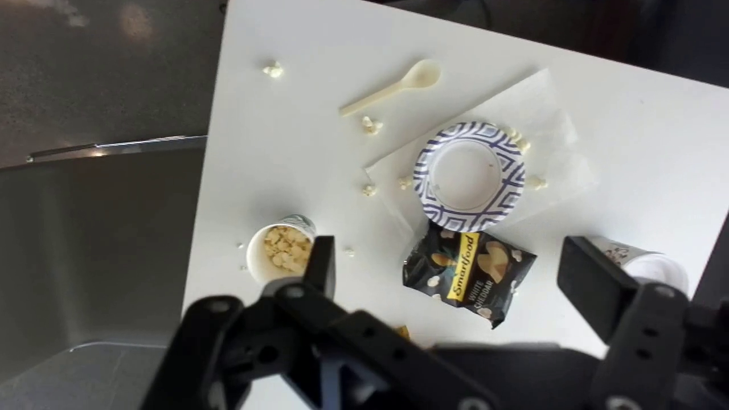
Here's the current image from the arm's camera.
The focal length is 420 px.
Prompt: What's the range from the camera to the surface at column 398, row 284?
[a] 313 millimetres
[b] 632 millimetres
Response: [b] 632 millimetres

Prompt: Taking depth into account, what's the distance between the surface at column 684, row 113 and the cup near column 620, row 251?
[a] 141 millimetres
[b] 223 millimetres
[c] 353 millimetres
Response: [b] 223 millimetres

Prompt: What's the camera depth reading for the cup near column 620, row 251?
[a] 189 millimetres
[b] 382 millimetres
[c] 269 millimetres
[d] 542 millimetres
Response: [d] 542 millimetres

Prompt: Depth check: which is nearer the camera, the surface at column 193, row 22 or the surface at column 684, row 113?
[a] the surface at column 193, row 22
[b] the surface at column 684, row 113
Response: [b] the surface at column 684, row 113

